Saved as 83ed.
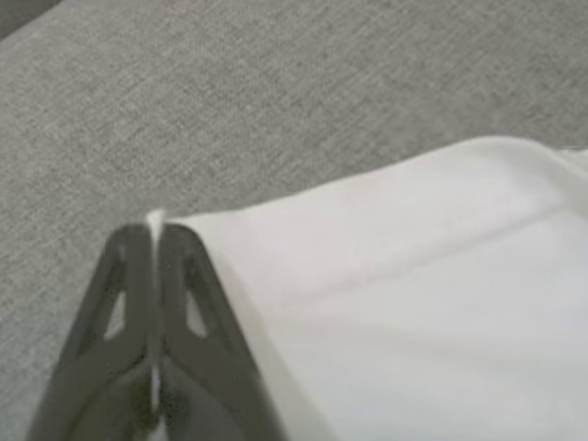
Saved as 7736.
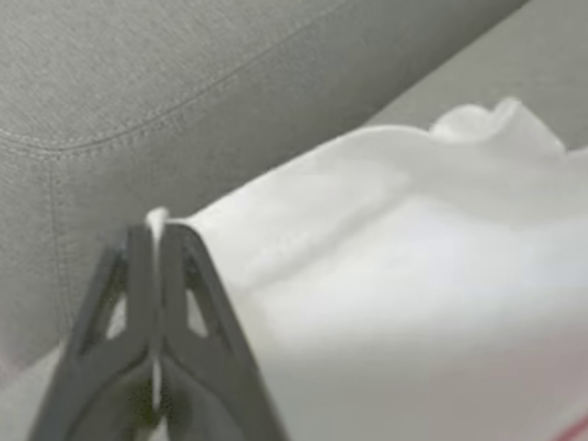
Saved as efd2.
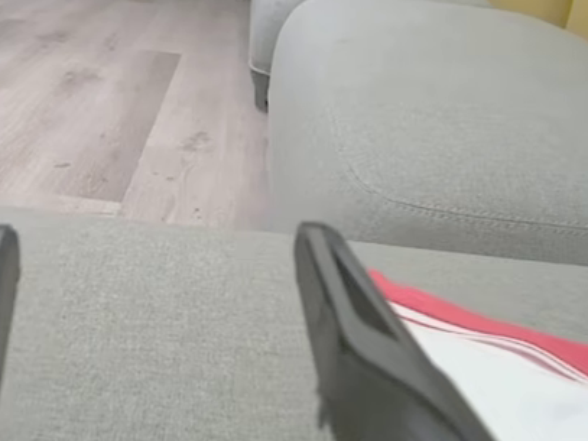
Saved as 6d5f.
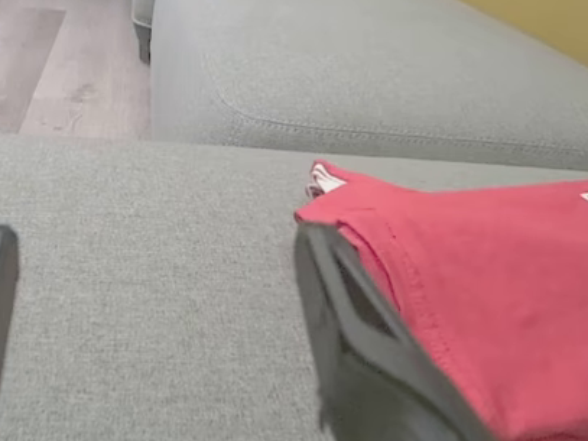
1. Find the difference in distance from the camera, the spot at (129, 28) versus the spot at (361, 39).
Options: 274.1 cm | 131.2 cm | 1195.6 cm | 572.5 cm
131.2 cm
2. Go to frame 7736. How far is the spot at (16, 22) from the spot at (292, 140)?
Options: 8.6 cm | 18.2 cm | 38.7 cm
18.2 cm
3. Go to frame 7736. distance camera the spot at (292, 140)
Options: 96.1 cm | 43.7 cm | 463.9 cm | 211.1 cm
43.7 cm
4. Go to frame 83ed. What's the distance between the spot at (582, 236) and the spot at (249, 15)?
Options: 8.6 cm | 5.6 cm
8.6 cm
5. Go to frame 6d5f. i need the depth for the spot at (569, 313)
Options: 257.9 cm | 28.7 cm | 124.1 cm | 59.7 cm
28.7 cm
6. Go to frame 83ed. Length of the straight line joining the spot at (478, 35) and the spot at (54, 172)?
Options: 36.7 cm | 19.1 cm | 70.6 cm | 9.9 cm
9.9 cm
